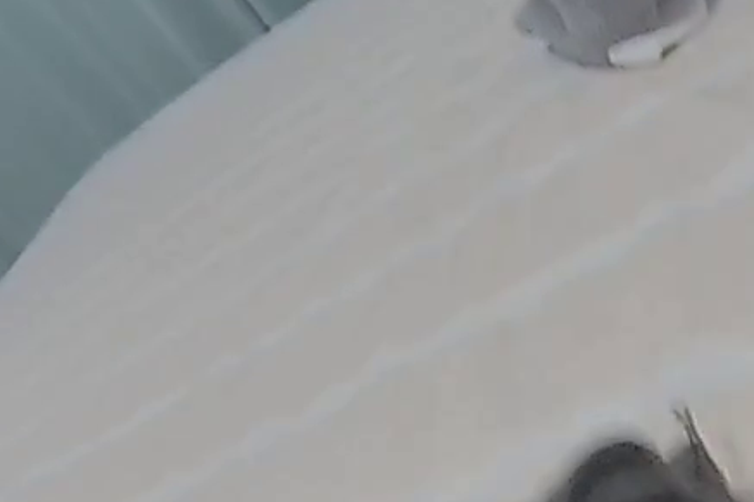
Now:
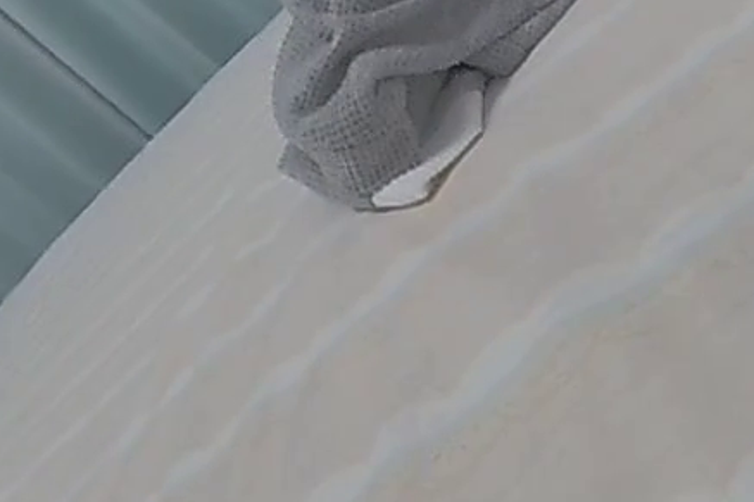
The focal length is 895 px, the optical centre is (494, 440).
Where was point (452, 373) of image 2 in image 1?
[711, 171]
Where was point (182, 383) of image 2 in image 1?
[390, 192]
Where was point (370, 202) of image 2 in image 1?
[603, 58]
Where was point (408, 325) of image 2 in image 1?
[658, 142]
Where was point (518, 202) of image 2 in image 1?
out of view
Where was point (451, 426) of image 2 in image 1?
[716, 202]
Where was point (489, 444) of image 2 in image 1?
out of view
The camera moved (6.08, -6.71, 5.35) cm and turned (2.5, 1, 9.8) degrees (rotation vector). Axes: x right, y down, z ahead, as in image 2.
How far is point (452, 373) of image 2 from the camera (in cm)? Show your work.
In image 1: (711, 171)
Lens distortion: too large to triangulate
Depth ≈ 22.8 cm
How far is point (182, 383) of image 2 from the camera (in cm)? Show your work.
In image 1: (390, 192)
Lens distortion: too large to triangulate
Depth ≈ 38.2 cm
